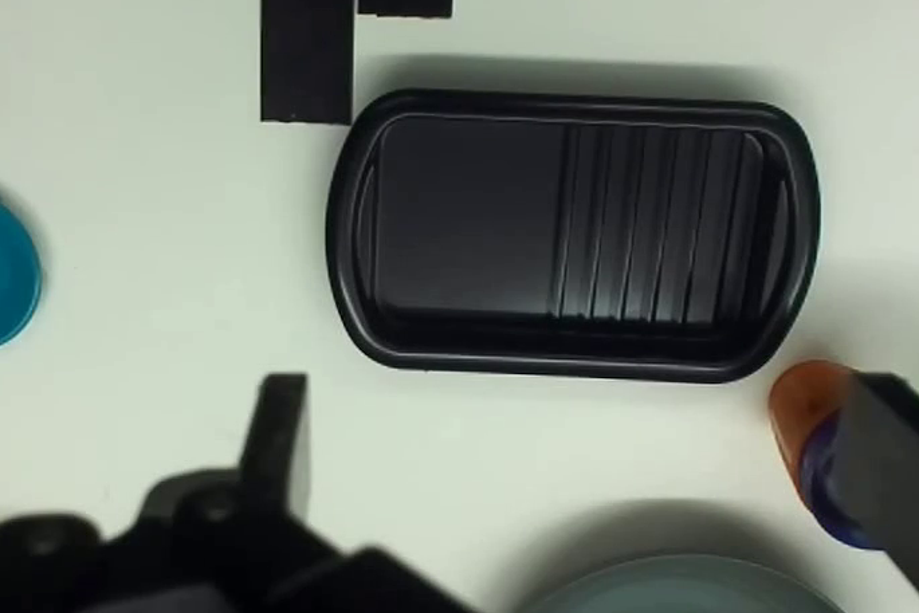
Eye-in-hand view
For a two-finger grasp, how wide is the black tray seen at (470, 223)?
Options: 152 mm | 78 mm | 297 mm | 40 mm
152 mm
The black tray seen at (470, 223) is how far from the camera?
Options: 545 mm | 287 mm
545 mm
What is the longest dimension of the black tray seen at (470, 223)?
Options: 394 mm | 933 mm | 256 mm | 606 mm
256 mm
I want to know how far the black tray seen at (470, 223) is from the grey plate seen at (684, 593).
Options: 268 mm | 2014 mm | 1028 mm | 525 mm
268 mm
